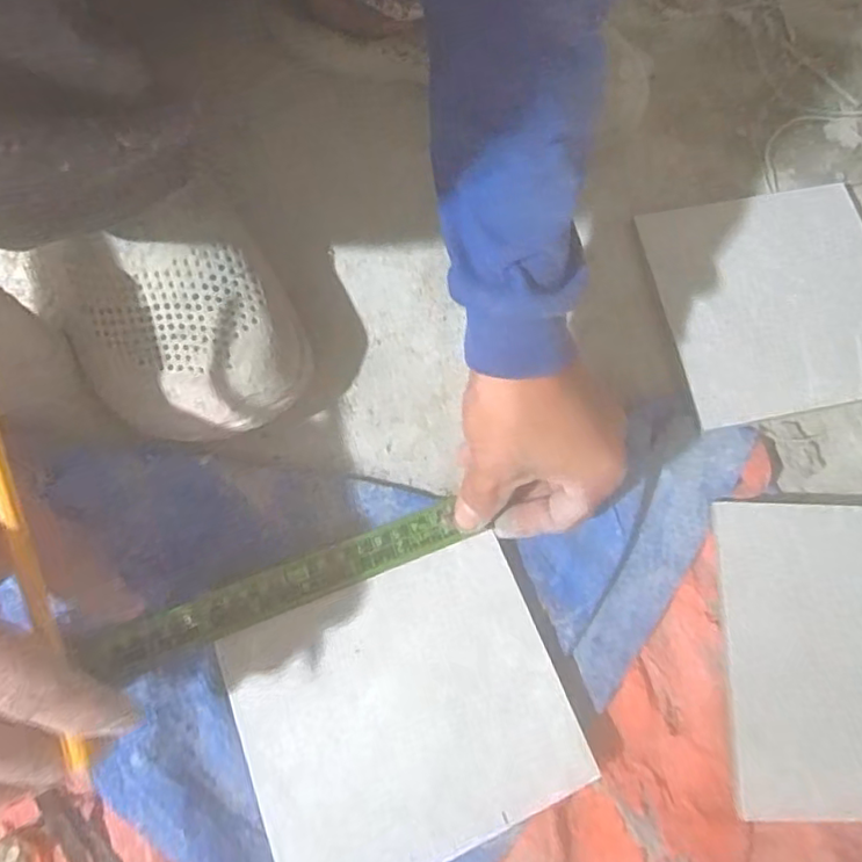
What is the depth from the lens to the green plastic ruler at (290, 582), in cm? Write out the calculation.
Edges: (80, 666), (456, 527)
Real size parallel to the image plane ≈ 20.2 cm
Size in pixels = √((456 - 80)² + (666 - 527)²) = 401 px
Focal length ≈ 700 px
Distance from the camera = focal length × real size / size in pixels = 700 × 20.2 / 401 = 35.3 cm
